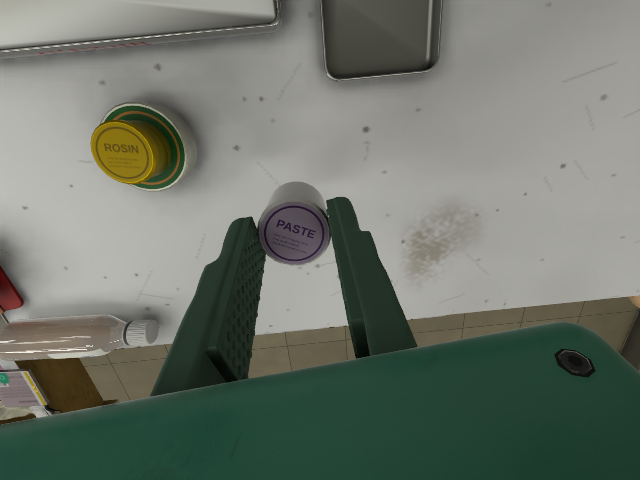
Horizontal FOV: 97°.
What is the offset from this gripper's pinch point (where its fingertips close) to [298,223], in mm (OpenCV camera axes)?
(3, 5, -18)

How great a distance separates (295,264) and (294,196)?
3.3 cm

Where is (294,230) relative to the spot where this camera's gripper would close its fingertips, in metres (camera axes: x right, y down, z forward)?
(0.001, 0.009, -0.017)

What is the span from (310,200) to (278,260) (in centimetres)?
3.2

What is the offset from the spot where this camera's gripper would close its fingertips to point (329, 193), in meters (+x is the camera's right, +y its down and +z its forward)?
(0.020, -0.022, 0.070)

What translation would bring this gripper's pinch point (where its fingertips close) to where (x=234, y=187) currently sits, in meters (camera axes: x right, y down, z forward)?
(-0.050, -0.026, 0.065)

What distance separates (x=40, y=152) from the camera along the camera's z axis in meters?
0.195

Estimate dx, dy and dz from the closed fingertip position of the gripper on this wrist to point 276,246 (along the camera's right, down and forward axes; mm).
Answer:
(-7, 16, -14)

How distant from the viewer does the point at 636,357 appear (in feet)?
4.242

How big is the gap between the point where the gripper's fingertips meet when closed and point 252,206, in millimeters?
82

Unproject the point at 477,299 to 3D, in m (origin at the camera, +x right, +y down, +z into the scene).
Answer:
(0.144, 0.055, 0.260)

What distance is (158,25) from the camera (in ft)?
0.550

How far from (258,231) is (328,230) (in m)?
0.032

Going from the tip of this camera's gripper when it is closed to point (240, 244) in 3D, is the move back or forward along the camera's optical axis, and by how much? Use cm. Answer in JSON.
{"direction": "back", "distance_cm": 3.5}

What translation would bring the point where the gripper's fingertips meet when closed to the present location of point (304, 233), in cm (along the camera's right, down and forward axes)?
(0.6, 1.0, -1.6)

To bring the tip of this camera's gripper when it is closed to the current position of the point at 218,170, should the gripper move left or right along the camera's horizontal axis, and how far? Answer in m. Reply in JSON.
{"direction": "left", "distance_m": 0.060}

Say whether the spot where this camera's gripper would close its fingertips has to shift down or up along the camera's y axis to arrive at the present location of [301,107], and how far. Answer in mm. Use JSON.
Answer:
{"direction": "up", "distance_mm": 76}

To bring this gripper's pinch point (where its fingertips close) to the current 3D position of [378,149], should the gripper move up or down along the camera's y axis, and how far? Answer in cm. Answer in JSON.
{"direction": "up", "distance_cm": 5.2}

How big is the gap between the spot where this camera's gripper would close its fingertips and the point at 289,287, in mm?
116

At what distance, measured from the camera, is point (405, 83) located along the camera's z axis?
0.614 feet
